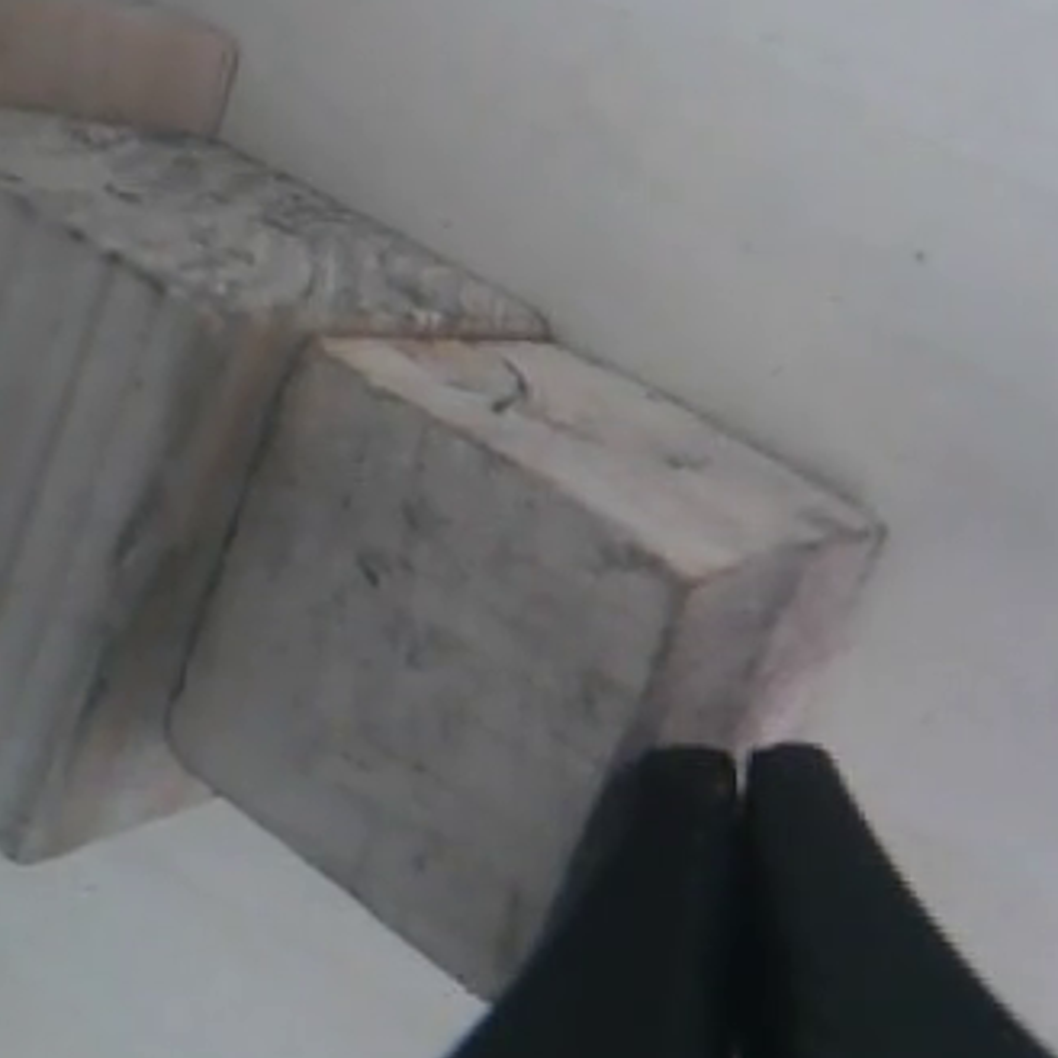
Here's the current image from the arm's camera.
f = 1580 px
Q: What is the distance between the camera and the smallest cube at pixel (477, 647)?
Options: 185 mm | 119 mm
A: 119 mm
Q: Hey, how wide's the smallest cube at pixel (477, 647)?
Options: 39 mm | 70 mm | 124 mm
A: 39 mm
